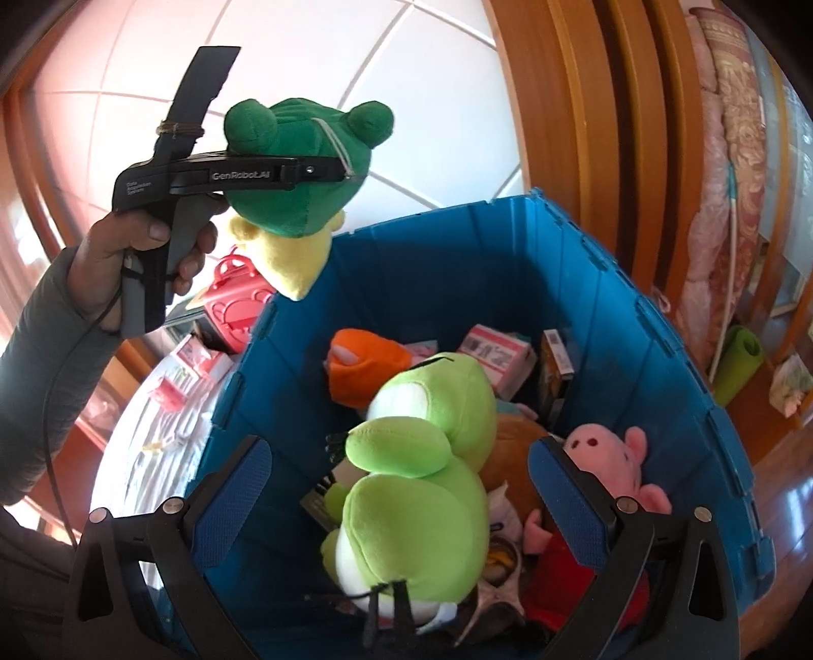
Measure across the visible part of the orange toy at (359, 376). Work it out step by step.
Real size ≈ 11.1 cm
Endpoints: (346, 406), (379, 335)
Apparent size = sqrt((379 - 346)^2 + (406 - 335)^2) = 78 px
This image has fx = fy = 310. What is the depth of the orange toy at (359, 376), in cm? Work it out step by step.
Distance from the camera = focal length * real size / apparent size = 310 * 11.1 / 78 = 44.1 cm
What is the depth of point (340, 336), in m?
0.429
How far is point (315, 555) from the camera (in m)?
0.292
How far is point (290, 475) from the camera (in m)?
0.307
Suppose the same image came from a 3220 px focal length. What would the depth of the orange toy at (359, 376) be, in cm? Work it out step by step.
Distance from the camera = focal length * real size / apparent size = 3220 * 11.1 / 78 = 458.2 cm
